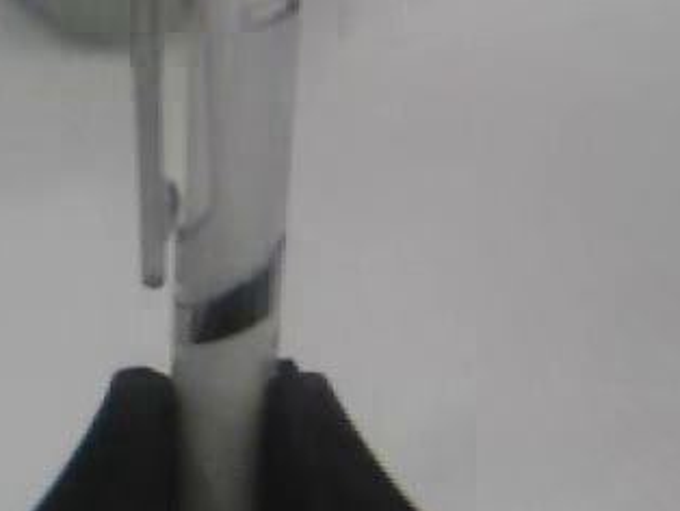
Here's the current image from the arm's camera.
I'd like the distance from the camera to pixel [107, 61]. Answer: Approximately 29.4 centimeters.
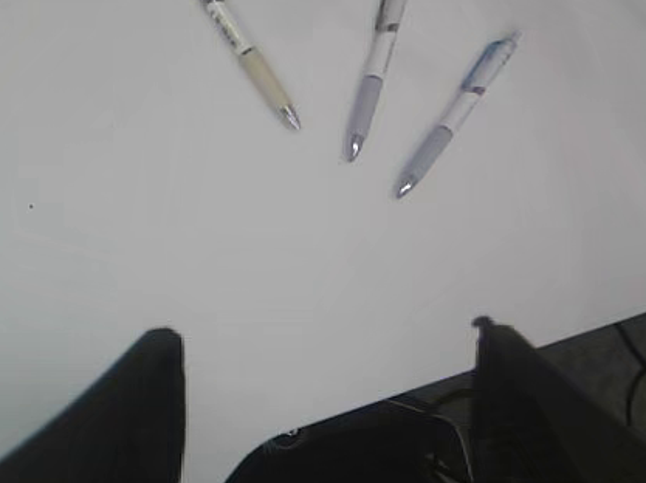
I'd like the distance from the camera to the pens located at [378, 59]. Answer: Approximately 46.4 centimeters.
